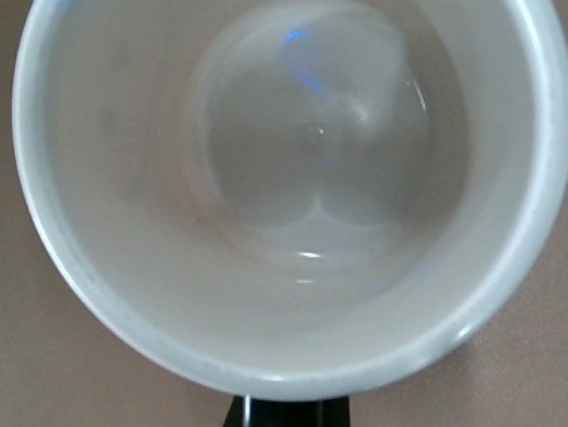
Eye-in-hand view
Give the pixel coordinates of a mug. Not visible? Then just say 'unknown'. -> (298, 121)
